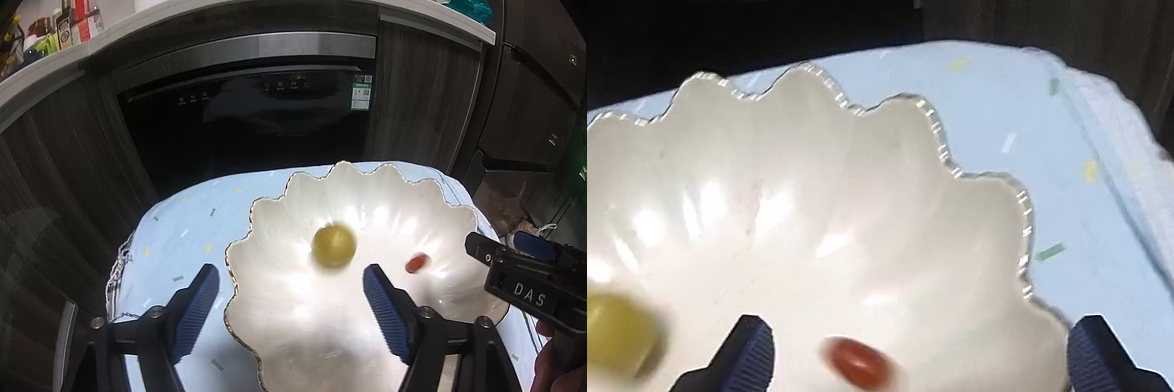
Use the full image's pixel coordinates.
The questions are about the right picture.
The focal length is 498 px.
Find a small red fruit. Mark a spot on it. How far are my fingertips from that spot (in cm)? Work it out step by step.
Where the fingertips would meet: at (924, 322), depth ≈ 12.9 cm
Small red fruit: at (859, 364), depth ≈ 19.2 cm
Ahead = object depth − fingertip depth = 19.2 − 12.9 = 6.3 cm
Right of the fingertips ≈ -2.6 cm
Down from the fingertips ≈ 3.6 cm
Distance = √(ahead² + right² + down²) = √(6.3² + (-2.6)² + 3.6²) = 7.7 cm
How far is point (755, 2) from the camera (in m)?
0.461
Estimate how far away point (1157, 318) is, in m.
0.208
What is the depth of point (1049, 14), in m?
0.506
